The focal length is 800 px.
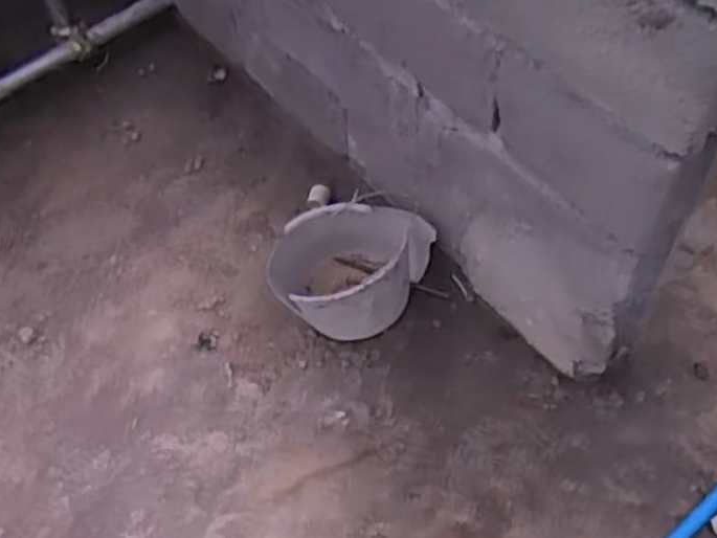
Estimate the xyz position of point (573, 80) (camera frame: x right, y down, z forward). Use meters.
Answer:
(0.261, -0.230, 0.975)

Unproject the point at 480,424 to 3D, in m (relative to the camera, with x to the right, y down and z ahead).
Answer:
(0.219, 0.279, 1.436)

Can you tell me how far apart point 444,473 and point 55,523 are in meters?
0.69

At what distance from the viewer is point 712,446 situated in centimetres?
137.5

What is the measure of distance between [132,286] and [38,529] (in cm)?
49.6

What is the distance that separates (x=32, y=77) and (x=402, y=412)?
1175 millimetres

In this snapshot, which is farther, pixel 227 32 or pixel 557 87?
pixel 227 32

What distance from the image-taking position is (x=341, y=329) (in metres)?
1.45

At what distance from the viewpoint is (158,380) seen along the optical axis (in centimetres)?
152.9

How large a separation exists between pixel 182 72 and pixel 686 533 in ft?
4.74

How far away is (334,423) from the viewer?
56.63 inches

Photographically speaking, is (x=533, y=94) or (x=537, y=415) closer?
(x=533, y=94)

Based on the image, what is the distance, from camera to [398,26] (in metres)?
1.23

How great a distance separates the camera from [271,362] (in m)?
1.53

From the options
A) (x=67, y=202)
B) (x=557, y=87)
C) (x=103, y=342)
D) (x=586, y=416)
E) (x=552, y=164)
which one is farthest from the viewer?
(x=67, y=202)

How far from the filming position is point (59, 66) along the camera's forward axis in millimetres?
1934

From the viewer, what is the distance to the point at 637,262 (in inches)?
42.88

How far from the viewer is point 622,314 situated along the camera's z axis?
1.26 m

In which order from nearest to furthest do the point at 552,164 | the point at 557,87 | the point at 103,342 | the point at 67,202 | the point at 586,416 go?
the point at 557,87 < the point at 552,164 < the point at 586,416 < the point at 103,342 < the point at 67,202

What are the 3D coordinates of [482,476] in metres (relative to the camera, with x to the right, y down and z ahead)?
(0.216, 0.363, 1.400)

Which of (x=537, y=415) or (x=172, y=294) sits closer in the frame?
(x=537, y=415)

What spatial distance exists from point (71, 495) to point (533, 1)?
1.13 metres

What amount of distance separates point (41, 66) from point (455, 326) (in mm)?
1160
